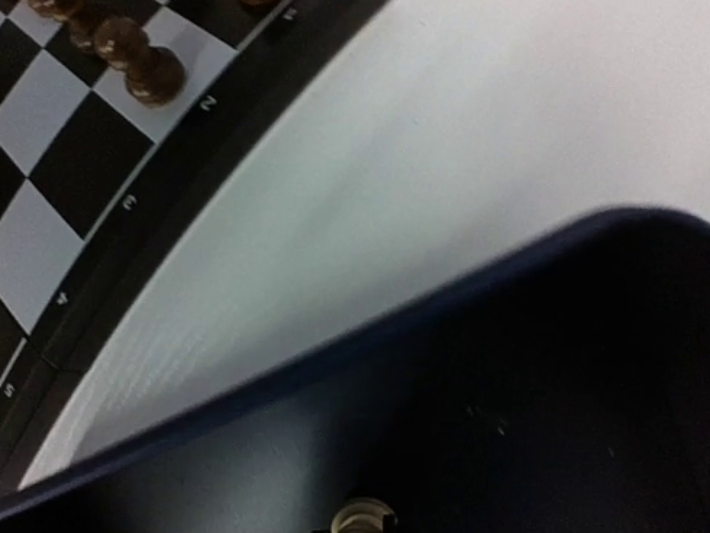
What is the Euclidean distance between the spot at pixel (619,144) and the spot at pixel (667,144) in millimeters? Return JSON. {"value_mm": 16}
Less than 98 mm from the camera: is that where the spot at pixel (332,100) is? Return JSON. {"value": false}
What's the distance from my viewpoint to the spot at pixel (552,367) in millimeters? Return JSON. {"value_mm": 114}
Distance of the spot at pixel (589,158) from the lens in millimeters? Return JSON. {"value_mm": 120}
What depth would a depth sensor at the camera report for the spot at pixel (667,144) in millimeters? Return JSON. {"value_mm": 118}
